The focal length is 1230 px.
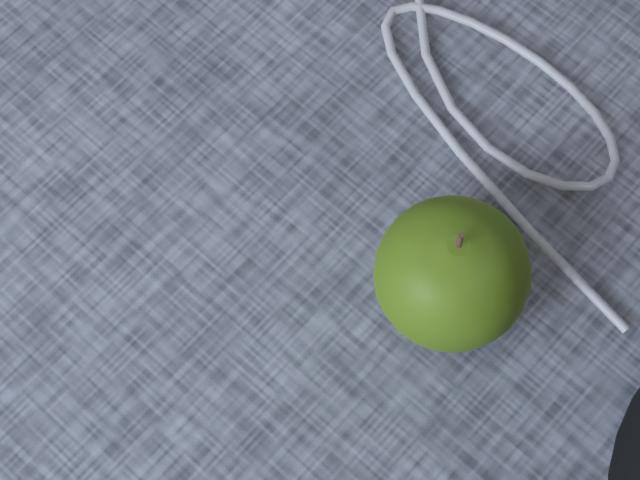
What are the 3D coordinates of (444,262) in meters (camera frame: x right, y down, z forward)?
(0.049, 0.009, 0.486)

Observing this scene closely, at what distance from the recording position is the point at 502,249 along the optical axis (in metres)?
0.491

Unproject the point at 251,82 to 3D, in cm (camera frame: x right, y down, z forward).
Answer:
(-3.3, -7.5, 58.8)

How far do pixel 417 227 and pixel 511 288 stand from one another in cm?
4.5

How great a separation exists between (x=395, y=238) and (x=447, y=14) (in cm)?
14.9

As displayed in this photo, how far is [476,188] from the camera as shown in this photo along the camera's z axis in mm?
565

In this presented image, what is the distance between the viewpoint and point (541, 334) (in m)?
0.536

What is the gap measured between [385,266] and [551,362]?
0.295 feet

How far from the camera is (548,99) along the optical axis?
58.3 centimetres

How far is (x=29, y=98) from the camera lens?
586 millimetres

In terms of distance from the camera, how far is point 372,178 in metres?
0.567

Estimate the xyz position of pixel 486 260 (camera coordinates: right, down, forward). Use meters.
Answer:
(0.066, 0.008, 0.487)

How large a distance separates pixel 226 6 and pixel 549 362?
234mm

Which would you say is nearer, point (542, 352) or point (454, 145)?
point (542, 352)

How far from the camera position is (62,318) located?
54.2 cm

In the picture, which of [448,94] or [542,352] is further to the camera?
[448,94]

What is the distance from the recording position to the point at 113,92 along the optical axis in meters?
0.587

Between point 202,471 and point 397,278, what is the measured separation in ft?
0.380

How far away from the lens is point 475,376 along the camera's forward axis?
52.9 cm

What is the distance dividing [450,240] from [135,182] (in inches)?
6.31
